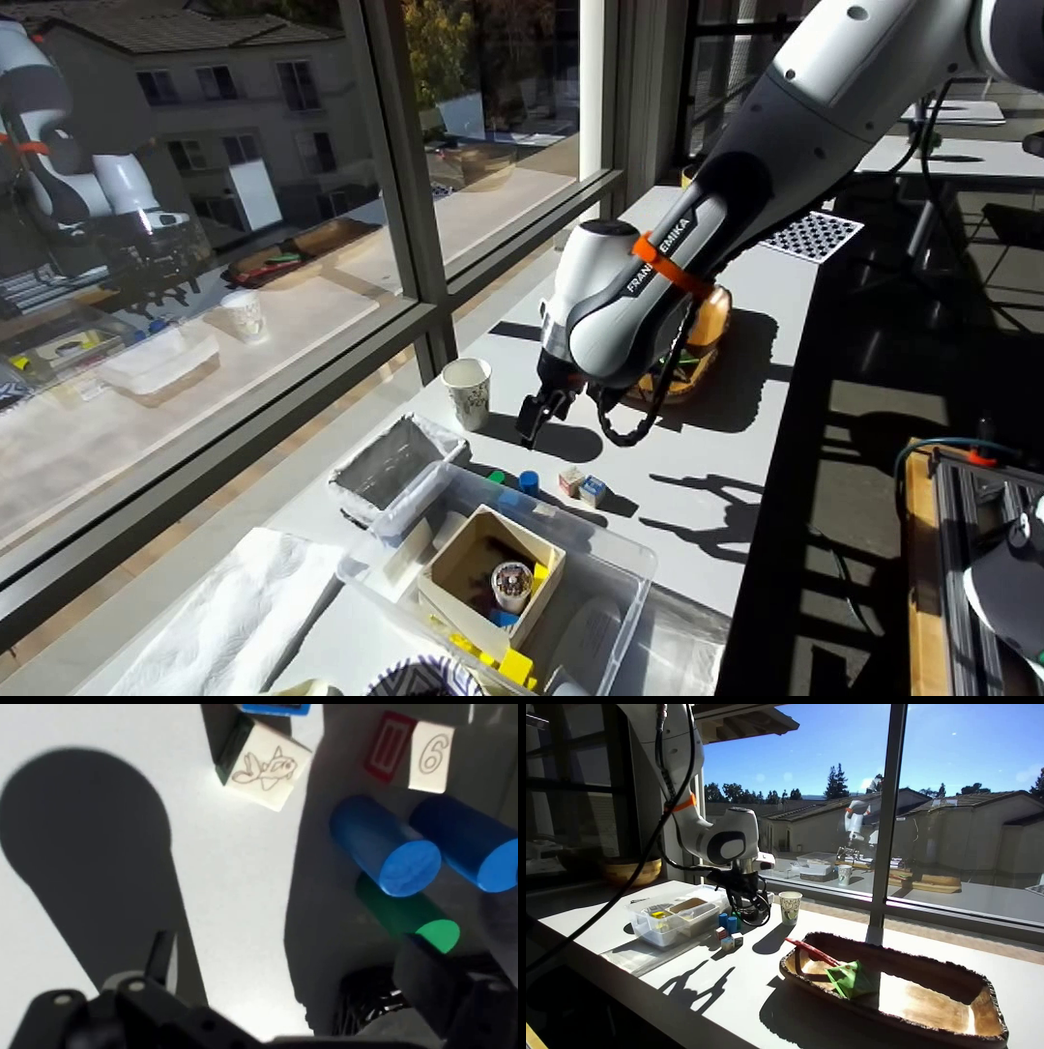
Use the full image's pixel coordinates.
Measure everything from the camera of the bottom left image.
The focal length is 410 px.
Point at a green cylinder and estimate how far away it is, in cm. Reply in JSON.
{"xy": [402, 911], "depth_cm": 21.9}
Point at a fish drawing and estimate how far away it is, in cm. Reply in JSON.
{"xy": [270, 768], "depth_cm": 18.1}
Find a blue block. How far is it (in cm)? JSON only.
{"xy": [382, 844], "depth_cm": 18.7}
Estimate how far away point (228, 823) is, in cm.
22.5
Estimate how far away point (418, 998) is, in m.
0.14
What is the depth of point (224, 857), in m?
0.24
